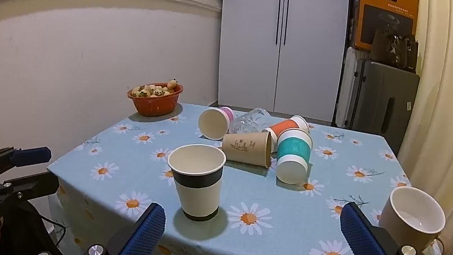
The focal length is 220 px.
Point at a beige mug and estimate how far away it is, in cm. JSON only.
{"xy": [412, 218], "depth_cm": 27.0}
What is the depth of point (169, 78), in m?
1.228
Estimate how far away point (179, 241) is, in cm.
26.1
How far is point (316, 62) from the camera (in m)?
1.581
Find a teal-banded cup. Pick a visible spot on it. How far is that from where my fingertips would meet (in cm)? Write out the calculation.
Where the fingertips would meet: at (252, 206), depth ≈ 12.9 cm
Teal-banded cup: at (294, 142), depth ≈ 39.5 cm
Forward = object depth - fingertip depth = 39.5 - 12.9 = 26.6 cm
Right of the fingertips ≈ 7.8 cm
Down from the fingertips ≈ -4.3 cm
Total distance = sqrt(forward^2 + right^2 + down^2) = sqrt(26.6^2 + 7.8^2 + (-4.3)^2) = 28.1 cm
